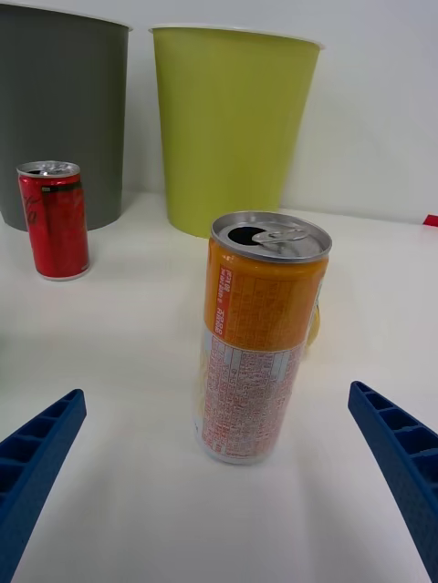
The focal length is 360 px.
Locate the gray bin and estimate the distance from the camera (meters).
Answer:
(64, 119), 0.377 meters

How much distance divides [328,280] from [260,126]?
189 millimetres

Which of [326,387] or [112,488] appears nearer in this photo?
[112,488]

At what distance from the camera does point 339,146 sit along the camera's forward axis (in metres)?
0.559

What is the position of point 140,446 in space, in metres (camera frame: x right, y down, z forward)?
(-0.046, 0.091, 0.210)

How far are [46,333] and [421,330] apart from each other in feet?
1.101

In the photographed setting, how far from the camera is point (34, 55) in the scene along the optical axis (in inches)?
13.21

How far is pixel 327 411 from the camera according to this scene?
0.245 metres

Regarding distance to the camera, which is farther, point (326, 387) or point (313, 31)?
point (313, 31)

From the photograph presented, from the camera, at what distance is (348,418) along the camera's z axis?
0.241 m

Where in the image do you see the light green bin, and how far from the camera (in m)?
(233, 128), 0.395 m

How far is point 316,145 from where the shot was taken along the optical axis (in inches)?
22.09

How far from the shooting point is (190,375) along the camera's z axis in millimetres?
263

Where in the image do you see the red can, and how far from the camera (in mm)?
(55, 219), 322 mm

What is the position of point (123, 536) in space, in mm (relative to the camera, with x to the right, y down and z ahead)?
(-45, 117, 170)

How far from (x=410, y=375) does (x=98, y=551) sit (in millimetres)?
246

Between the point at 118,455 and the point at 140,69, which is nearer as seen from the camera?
the point at 118,455

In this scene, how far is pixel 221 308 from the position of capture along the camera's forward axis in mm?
153

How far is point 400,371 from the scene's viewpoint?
286 mm

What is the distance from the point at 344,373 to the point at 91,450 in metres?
0.190
